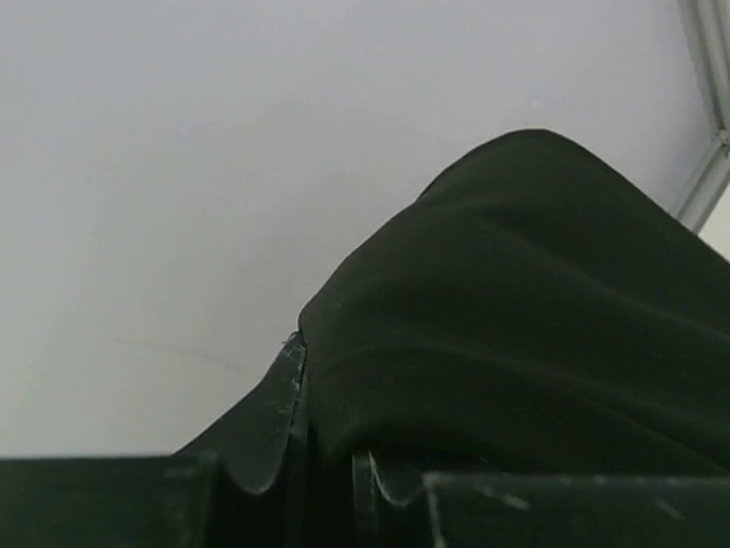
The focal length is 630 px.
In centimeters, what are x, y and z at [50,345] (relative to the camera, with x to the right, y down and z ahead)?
(-18.0, 4.1, 34.7)

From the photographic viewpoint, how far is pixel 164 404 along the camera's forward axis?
407 mm

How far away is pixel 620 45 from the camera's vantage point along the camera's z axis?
604 mm

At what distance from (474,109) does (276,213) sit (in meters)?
0.20

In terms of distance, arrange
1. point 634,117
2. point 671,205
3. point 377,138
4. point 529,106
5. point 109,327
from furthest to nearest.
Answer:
point 671,205, point 634,117, point 529,106, point 377,138, point 109,327

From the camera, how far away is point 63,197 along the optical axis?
1.075ft

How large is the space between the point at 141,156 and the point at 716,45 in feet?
2.09

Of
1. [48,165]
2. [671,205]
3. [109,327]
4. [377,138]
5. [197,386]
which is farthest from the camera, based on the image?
[671,205]

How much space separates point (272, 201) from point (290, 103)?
0.07m

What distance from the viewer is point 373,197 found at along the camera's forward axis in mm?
470

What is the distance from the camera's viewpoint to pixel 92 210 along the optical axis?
0.34 metres

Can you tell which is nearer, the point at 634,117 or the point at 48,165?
the point at 48,165

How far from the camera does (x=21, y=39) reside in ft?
0.96

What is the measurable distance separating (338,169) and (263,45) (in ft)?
0.33

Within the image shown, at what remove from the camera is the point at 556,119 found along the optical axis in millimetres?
578

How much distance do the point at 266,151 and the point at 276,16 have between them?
0.270 feet

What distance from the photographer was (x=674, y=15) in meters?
0.65

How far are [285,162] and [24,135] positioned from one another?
16.1 centimetres

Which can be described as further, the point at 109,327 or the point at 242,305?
the point at 242,305

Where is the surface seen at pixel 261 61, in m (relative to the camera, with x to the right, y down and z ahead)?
(-0.064, -0.131, 0.379)

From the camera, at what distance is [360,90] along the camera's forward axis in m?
0.43

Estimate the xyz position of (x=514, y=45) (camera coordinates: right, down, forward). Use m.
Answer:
(0.122, -0.187, 0.515)

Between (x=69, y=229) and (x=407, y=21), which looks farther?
(x=407, y=21)
